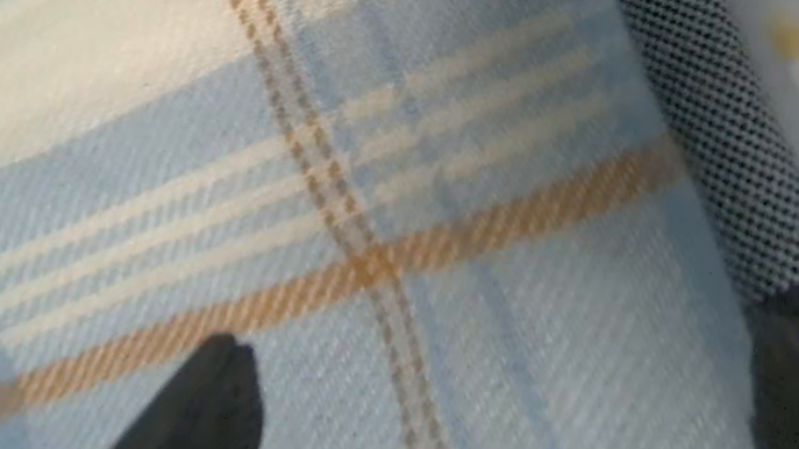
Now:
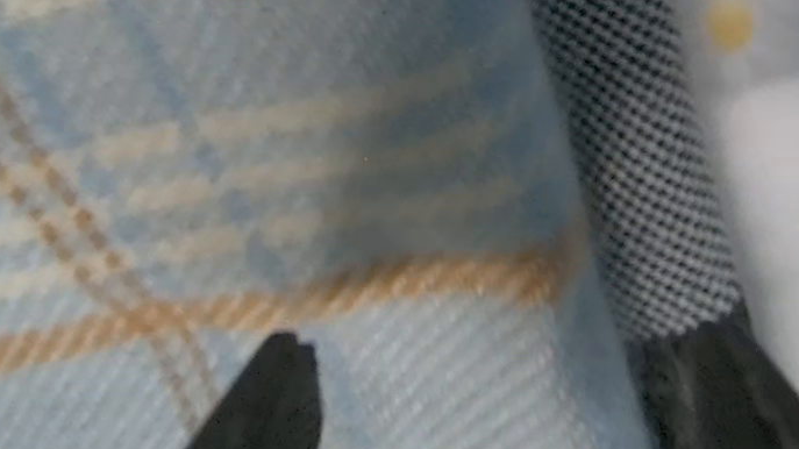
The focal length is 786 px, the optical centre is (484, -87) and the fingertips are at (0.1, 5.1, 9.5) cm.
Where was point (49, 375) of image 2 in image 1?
[299, 329]
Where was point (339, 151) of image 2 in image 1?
[491, 87]
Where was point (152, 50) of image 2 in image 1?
[382, 31]
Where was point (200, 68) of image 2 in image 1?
[409, 37]
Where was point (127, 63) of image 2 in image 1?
[367, 43]
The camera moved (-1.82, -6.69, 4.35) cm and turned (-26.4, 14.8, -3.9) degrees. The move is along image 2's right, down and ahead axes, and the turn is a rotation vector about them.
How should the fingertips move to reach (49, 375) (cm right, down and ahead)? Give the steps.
In image 1: (299, 329)
Lens distortion: small
Without the rotation = (299, 329) rotated by (26.4, -14.8, 3.9) degrees = (85, -69)
Disparity in y = -69 − 375 = -444 px
Pixels from centre = -69 − (-87) = 18 px
Depth = (focal length × move down − pixels from centre × move ahead) / disparity = (786 × (-6.69) − 18 × 4.35) / (-444) = (-5258.34 − 78.3) / (-444) = -5336.64 / (-444) = 12.0 cm
Right of the camera ≈ -6.7 cm
Down from the camera ≈ 6.6 cm
Offset = (right, down, depth) − fingertips = (-6.7, 6.6, 12.0) − (0.1, 5.1, 9.5) = (-6.8, 1.5, 2.5) cm
If I closed now, would that point be between the fingertips? no
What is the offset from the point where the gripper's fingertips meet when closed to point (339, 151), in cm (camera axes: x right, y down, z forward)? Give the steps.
In image 1: (491, 87)
Lens distortion: small
Without the rotation = (491, 87) rotated by (26.4, -14.8, 3.9) degrees = (280, -291)
Disparity in y = -291 − 151 = -442 px
Pixels from centre = -291 − (-87) = -204 px
Depth = (focal length × move down − pixels from centre × move ahead) / disparity = (786 × (-6.69) − (-204) × 4.35) / (-442) = (-5258.34 − (-887.4)) / (-442) = -4370.94 / (-442) = 9.9 cm
Right of the camera ≈ -1.8 cm
Down from the camera ≈ 2.8 cm
Offset = (right, down, depth) − fingertips = (-1.8, 2.8, 9.9) − (0.1, 5.1, 9.5) = (-1.9, -2.3, 0.4) cm
If I closed now, would that point be between the fingertips? no
